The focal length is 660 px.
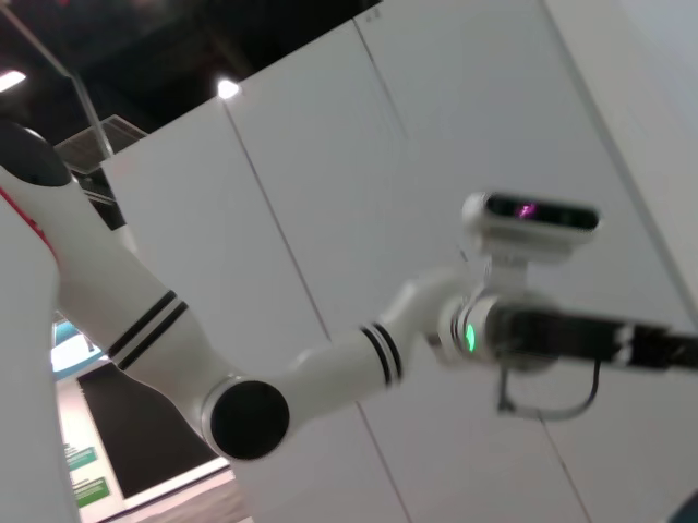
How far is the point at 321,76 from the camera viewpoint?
156.7 cm

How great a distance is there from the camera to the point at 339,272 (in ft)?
5.089

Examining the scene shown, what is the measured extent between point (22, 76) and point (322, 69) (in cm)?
280.8

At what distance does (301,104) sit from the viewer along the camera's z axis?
5.176 ft

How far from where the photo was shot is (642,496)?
4.588 ft

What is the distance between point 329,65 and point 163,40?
2.958 metres

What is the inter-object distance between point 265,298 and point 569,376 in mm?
709

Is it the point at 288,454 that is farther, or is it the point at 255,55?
the point at 255,55

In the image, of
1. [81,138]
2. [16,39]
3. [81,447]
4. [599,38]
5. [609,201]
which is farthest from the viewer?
[81,447]

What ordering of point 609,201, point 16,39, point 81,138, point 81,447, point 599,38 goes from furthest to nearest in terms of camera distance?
point 81,447 > point 81,138 > point 16,39 > point 609,201 > point 599,38

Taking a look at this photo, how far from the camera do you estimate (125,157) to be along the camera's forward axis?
164.5 cm

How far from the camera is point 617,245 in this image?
4.525 ft

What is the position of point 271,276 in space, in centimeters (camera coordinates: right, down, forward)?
(-20.4, 2.7, 157.1)

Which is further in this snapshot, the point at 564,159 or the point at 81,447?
the point at 81,447

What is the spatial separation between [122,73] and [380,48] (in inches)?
122.68

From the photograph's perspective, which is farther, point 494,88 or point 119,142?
point 119,142

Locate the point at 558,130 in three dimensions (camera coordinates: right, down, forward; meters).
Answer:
(0.429, -0.286, 1.409)

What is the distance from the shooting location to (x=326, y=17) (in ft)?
15.132

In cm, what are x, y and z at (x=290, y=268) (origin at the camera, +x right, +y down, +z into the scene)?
(-15.6, 0.9, 156.4)

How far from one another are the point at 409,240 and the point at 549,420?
0.497m

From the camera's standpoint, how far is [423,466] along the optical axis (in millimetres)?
1513

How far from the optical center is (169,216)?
1620 millimetres

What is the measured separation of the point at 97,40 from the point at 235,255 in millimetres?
2847
